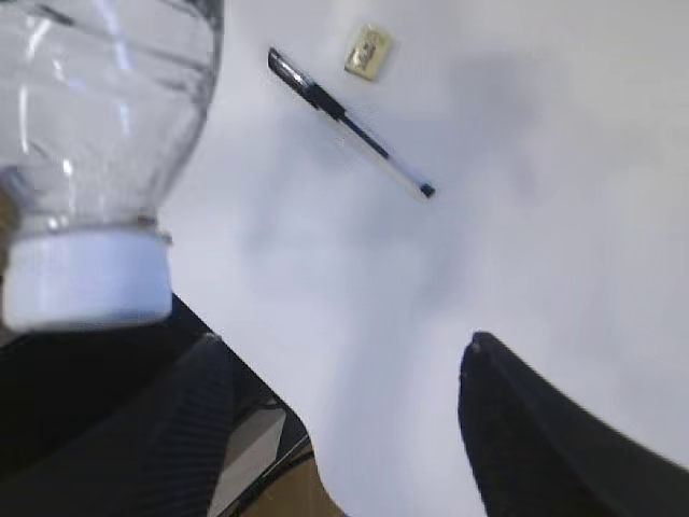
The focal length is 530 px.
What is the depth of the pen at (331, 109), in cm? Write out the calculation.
Real size ≈ 14.9 cm
Opposite edges: (268, 54), (431, 197)
Size in pixels = √((431 − 268)² + (197 − 54)²) = 217 px
Depth = focal length × real size / size in pixels = 530 × 14.9 / 217 = 36.4 cm
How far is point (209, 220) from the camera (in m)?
0.373
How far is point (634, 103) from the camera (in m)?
0.357
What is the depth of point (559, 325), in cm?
35.4
